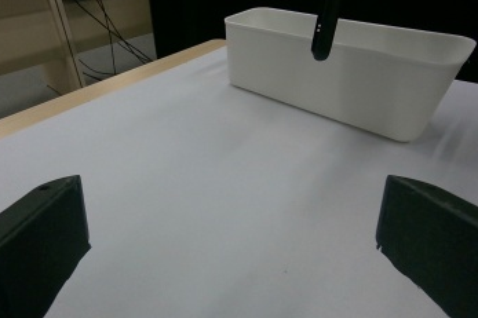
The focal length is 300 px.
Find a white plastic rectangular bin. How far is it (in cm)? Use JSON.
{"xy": [357, 81], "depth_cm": 32.7}
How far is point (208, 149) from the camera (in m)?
0.34
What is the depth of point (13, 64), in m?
1.41
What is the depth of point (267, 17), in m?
0.46
